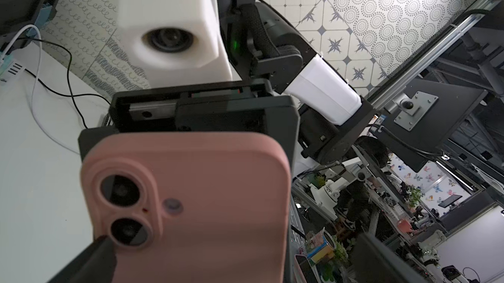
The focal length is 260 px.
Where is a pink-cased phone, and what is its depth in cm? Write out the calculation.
Position in the image: (187, 196)
Endpoints: (94, 234), (286, 234)
Span in the image = 286 - 94 = 192 px
Physical span ~ 7.0 cm
Distance from the camera = focal length * physical span / span in the image = 260 * 7.0 / 192 = 9.5 cm
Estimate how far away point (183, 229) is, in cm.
9.2
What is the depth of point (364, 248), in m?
0.095
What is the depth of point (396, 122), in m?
0.800
